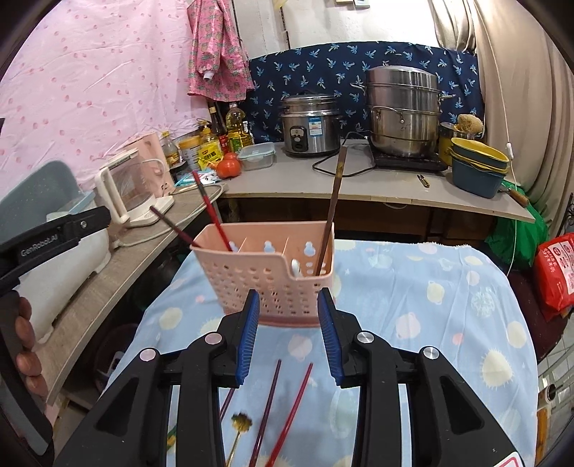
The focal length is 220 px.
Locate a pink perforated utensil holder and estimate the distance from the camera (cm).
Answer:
(266,277), 26.7 cm

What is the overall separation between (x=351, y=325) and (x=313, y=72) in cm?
112.6

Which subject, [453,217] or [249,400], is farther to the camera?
[453,217]

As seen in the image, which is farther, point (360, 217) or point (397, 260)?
point (360, 217)

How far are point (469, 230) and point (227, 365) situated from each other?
86.7 cm

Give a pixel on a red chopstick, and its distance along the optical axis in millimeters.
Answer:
[212,212], 304 millimeters

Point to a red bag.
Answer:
(556, 273)

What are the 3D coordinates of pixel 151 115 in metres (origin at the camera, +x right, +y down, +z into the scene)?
(-0.586, -0.540, 0.706)

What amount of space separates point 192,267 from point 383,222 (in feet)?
1.965

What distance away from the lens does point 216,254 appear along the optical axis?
0.265 m

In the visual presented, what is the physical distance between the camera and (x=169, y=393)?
6.1 centimetres

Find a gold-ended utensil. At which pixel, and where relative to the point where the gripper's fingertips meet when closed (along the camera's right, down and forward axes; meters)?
[240, 422], offset (-0.060, 0.187, 0.074)

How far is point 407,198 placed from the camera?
0.526m

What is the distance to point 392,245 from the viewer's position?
1.436 feet

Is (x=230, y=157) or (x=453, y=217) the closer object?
(x=453, y=217)

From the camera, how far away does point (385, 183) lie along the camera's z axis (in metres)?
0.606

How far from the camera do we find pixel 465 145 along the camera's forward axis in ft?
1.758

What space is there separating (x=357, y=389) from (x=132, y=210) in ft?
2.212

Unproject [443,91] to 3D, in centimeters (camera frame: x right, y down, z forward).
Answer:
(70.9, -68.7, 65.2)

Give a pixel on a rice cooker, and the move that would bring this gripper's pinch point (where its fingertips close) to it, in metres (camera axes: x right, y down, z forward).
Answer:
[310, 124], offset (0.084, -0.479, 0.627)

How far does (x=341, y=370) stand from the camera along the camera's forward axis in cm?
6.6

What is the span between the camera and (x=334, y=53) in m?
0.736

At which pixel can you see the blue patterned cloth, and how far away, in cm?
[413,305], 30.3 cm
